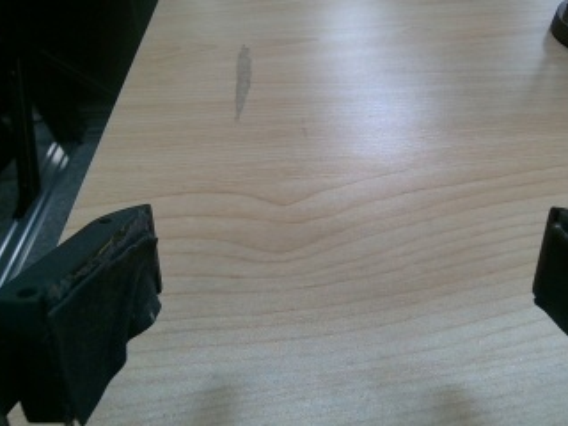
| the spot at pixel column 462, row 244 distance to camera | 144 millimeters |
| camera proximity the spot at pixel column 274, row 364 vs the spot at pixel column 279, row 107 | The spot at pixel column 274, row 364 |
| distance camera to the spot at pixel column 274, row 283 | 138 millimeters |
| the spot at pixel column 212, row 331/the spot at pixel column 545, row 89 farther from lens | The spot at pixel column 545, row 89 |
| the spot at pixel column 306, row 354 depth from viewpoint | 120 millimeters |
